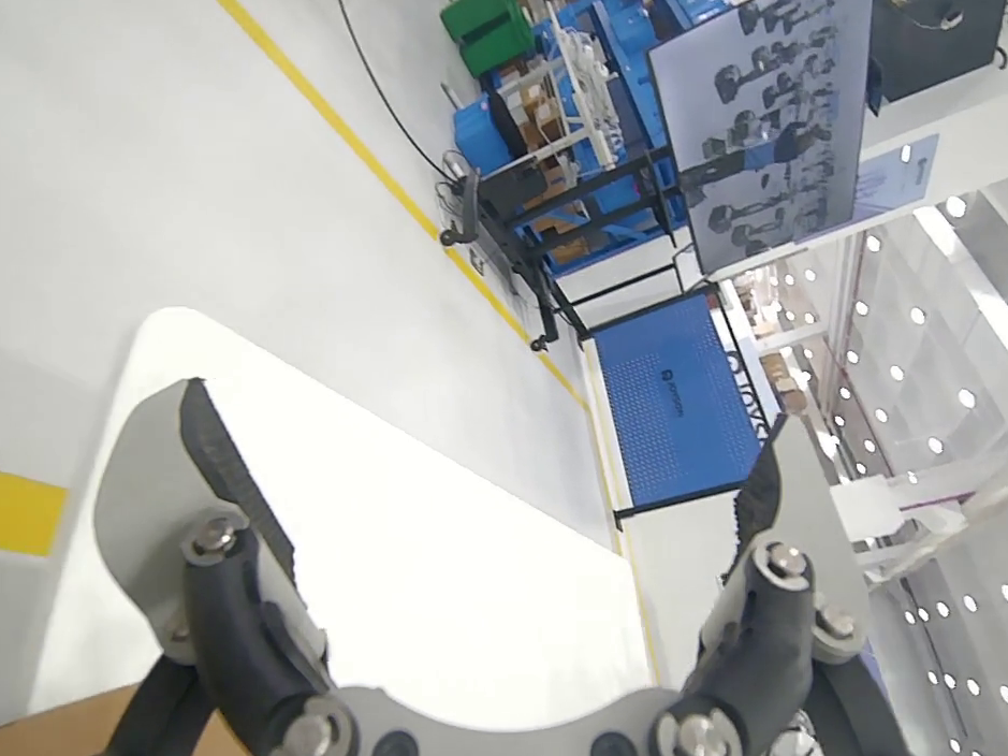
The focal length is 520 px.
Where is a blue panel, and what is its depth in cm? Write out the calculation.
Position in the image: (683, 404)
Opposite edges: (613, 415), (735, 384)
Apparent span = sqrt((735 - 613)**2 + (415 - 384)**2) = 126 px
Actual span ~ 90.1 cm
Distance from the camera = focal length * actual span / apparent span = 520 * 90.1 / 126 = 371.8 cm
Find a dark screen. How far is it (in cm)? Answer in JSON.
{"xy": [779, 112], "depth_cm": 206.6}
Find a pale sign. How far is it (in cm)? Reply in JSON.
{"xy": [897, 175], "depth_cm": 300.0}
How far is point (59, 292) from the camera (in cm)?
78.3
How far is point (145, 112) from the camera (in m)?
1.035
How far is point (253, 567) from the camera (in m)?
0.079
